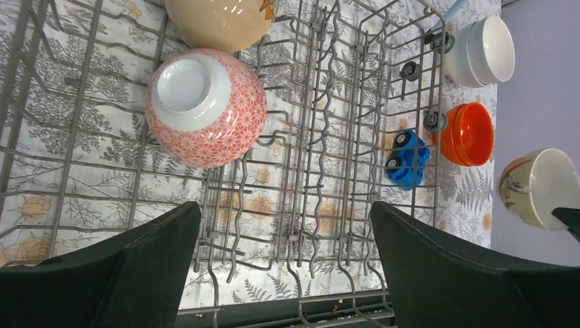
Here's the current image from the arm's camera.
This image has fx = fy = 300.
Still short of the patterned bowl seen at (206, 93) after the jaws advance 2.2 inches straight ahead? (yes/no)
yes
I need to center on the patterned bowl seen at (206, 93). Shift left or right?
left
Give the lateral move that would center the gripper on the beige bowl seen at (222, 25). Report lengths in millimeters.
left 60 millimeters
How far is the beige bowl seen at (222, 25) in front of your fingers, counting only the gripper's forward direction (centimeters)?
18.6 centimeters
